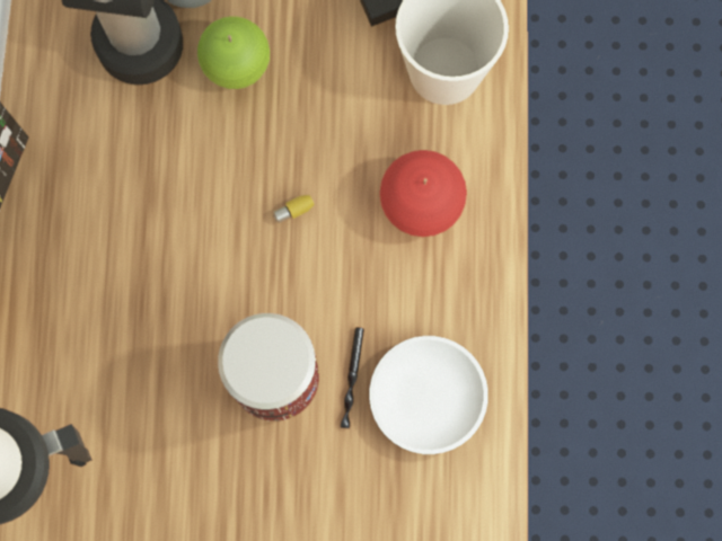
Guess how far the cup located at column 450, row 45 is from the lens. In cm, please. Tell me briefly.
Looks like 122.7 cm.
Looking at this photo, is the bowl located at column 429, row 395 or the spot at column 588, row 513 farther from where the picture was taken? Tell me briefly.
The spot at column 588, row 513, by depth.
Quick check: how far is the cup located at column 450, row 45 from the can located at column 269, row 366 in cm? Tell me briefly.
Just about 34.9 cm.
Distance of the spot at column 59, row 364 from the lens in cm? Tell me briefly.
That's 117.7 cm.
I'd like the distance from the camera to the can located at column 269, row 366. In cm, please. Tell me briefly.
Depth: 106.5 cm.
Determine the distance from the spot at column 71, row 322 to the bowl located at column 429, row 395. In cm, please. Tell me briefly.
They're about 30.7 cm apart.
